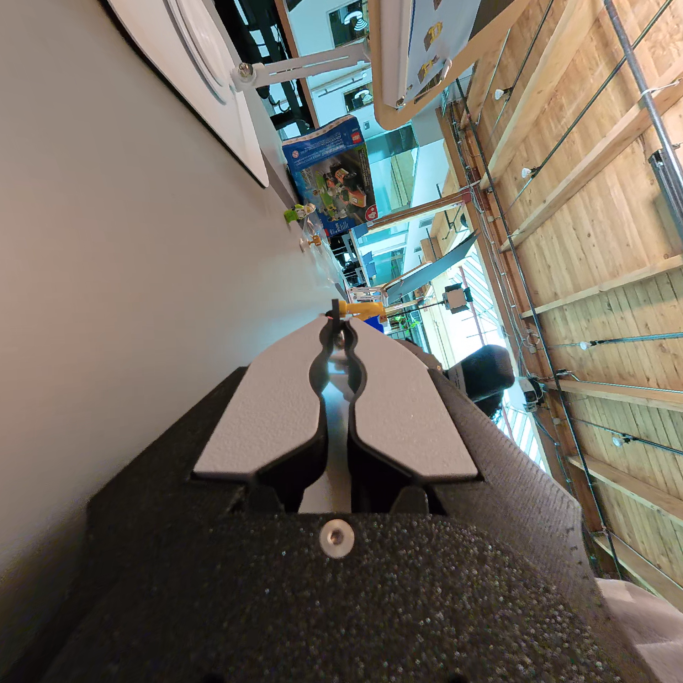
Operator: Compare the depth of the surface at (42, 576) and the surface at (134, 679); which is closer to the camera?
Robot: The surface at (134, 679), by the look of it.
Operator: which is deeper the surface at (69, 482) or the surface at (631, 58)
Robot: The surface at (631, 58) is the more distant one.
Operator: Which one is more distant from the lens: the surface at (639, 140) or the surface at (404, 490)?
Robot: It would be the surface at (639, 140).
